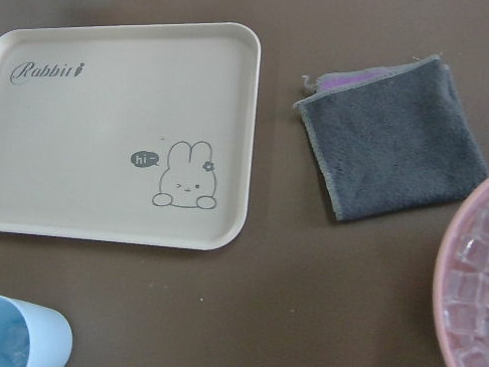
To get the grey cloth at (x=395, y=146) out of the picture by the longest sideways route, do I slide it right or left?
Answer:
Left.
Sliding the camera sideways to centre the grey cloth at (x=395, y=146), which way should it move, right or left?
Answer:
Right.
